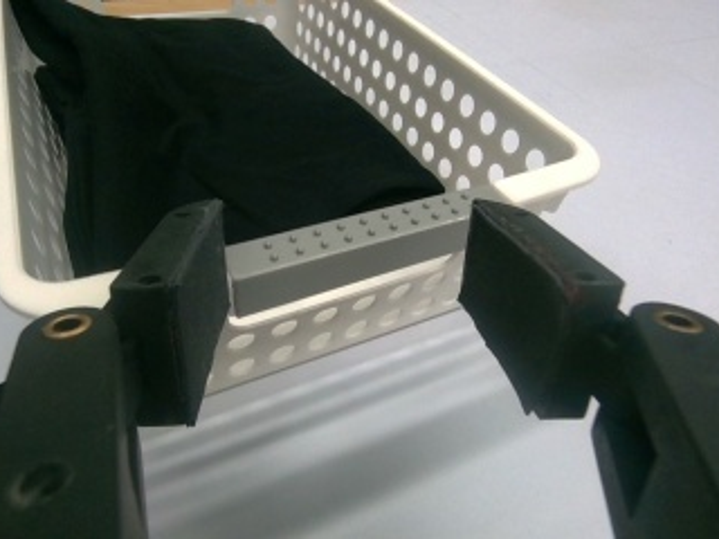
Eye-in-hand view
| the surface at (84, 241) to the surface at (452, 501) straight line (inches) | 6 |
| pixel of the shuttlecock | Not in view. |
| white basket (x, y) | (520, 135) |
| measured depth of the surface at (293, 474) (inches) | 6 |
